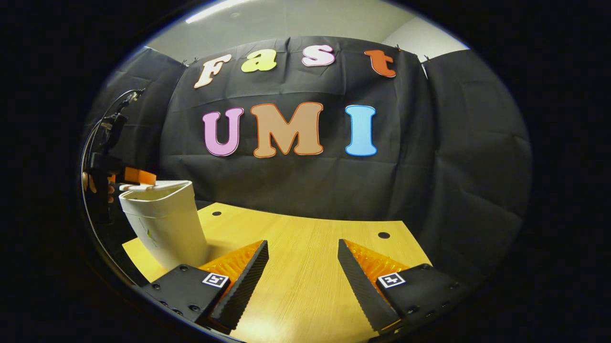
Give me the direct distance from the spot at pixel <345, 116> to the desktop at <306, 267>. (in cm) 71.8 centimetres
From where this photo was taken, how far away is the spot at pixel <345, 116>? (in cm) 65.7 centimetres
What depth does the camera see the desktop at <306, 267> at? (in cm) 39.4 centimetres
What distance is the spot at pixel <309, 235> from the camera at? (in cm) 57.7 centimetres
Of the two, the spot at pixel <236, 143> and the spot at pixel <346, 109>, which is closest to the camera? the spot at pixel <346, 109>
